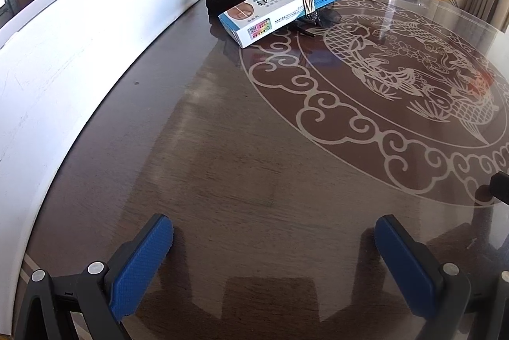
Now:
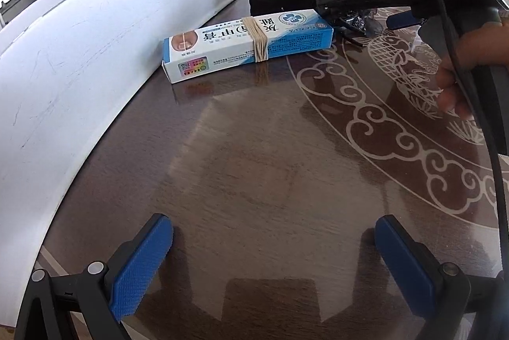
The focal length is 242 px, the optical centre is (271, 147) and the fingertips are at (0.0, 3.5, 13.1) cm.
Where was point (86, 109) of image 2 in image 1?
[54, 120]
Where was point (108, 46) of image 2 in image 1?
[70, 60]
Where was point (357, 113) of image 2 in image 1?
[308, 100]
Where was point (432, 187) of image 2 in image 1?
[390, 168]
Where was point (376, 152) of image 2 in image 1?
[327, 138]
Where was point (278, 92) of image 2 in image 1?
[232, 88]
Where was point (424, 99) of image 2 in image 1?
[382, 81]
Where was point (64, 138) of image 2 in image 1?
[37, 149]
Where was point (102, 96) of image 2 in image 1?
[69, 107]
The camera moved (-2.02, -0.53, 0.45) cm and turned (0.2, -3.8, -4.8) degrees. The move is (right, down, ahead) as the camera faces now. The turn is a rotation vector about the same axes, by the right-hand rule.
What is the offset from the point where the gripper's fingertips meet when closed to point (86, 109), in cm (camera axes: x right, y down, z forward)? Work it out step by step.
In image 1: (54, 120)
Lens distortion: too large to triangulate
Depth ≈ 12.6 cm
Right of the camera ≈ -12.4 cm
Down from the camera ≈ -2.6 cm
From the fingertips = (right, down, depth) − fingertips = (-12.4, -2.6, 12.6) − (0.0, 3.5, 13.1) = (-12.4, -6.1, -0.5) cm
Between the fingers? no
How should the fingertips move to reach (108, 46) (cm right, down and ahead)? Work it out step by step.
In image 1: (70, 60)
Lens distortion: too large to triangulate
Depth ≈ 12.8 cm
Right of the camera ≈ -11.2 cm
Down from the camera ≈ -6.9 cm
From the fingertips = (right, down, depth) − fingertips = (-11.2, -6.9, 12.8) − (0.0, 3.5, 13.1) = (-11.2, -10.4, -0.3) cm
Between the fingers? no
